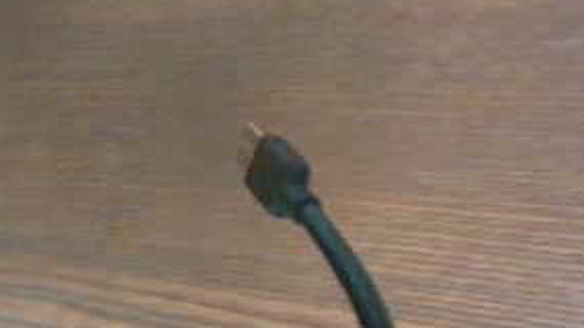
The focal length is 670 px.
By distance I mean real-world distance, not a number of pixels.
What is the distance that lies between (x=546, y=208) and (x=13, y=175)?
7.59 inches

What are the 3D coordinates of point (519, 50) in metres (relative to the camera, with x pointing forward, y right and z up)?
(0.233, 0.069, 0.035)

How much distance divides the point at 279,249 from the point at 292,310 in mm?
21

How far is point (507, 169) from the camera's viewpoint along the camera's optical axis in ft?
0.737

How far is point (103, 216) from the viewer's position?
247 mm

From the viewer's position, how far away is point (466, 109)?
0.232m

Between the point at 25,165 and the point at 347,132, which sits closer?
the point at 347,132

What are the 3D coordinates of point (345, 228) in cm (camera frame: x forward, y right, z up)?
(22.9, 1.7, -2.2)

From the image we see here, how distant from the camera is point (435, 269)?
0.220 m

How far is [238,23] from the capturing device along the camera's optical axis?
255 millimetres

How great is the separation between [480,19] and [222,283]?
0.122 meters

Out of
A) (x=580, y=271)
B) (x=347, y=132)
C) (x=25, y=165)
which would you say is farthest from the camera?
(x=25, y=165)

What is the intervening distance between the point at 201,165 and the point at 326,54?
2.30 inches

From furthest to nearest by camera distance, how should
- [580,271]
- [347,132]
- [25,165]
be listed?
[25,165] > [347,132] > [580,271]

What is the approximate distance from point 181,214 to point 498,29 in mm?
121

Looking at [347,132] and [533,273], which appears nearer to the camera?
[533,273]

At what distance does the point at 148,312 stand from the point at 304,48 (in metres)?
0.110

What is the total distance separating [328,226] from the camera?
0.754ft

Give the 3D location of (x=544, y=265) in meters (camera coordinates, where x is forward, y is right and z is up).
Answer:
(0.215, 0.073, -0.031)

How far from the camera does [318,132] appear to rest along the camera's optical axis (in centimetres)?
23.9

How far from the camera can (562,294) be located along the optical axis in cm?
21.3

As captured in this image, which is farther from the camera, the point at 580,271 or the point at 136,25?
the point at 136,25

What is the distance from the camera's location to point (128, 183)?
0.248 m
